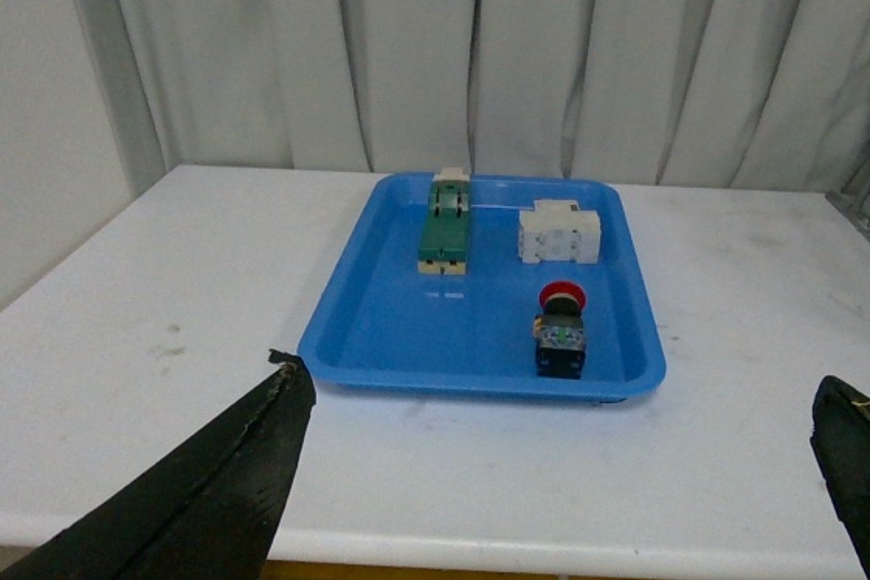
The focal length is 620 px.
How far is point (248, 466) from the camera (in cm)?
8.0
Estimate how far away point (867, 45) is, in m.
0.633
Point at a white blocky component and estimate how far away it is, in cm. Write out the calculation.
Position in the image: (555, 231)
Endpoints: (518, 231), (600, 231)
Size in pixels = 600 - 518 = 82 px
True size ≈ 7.8 cm
Distance = focal length · true size / size in pixels = 620 · 7.8 / 82 = 59.0 cm
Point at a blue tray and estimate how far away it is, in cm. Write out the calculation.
Position in the image: (391, 327)
Endpoints: (331, 278), (645, 294)
Size in pixels = √((645 - 331)² + (294 - 278)²) = 314 px
True size ≈ 25.9 cm
Distance = focal length · true size / size in pixels = 620 · 25.9 / 314 = 51.1 cm
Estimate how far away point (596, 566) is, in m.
0.348
